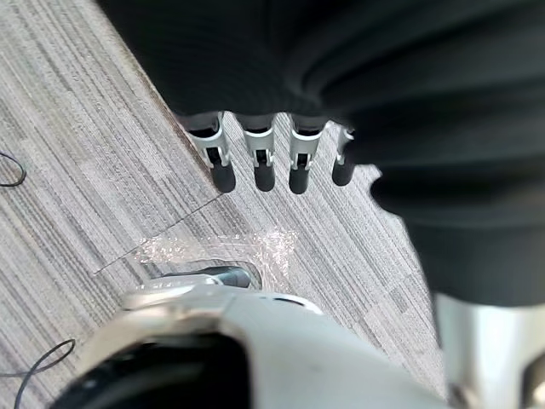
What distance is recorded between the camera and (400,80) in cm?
5.2

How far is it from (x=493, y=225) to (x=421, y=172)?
0.72 inches

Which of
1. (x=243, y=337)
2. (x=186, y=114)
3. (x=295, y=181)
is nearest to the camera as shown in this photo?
(x=186, y=114)

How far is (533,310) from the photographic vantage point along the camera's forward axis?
61 mm

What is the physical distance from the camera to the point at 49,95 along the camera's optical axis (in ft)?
1.842

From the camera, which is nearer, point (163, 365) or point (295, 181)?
point (163, 365)

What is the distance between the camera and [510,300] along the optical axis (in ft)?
0.197

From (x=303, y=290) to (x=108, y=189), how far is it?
496mm

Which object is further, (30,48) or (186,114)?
(30,48)

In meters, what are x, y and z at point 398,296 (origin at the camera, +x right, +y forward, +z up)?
(0.294, 0.641, -0.207)

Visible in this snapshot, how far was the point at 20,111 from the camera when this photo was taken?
55.4cm

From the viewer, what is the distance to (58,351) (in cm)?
56.8

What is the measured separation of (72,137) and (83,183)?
0.339 feet

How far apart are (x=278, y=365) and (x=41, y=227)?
678 millimetres

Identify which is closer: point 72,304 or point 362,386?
point 362,386

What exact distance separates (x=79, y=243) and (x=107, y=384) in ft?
1.878

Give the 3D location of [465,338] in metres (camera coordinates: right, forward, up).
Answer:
(0.050, 0.069, -0.034)

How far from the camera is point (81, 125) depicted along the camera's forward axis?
0.567 metres

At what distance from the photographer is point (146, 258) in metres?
0.577

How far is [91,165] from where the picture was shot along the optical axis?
1.866 feet

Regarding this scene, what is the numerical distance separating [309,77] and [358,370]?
0.398ft

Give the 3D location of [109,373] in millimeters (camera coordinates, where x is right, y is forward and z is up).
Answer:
(-83, 126, -79)

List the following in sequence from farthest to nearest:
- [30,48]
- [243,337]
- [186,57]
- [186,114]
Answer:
1. [30,48]
2. [243,337]
3. [186,114]
4. [186,57]
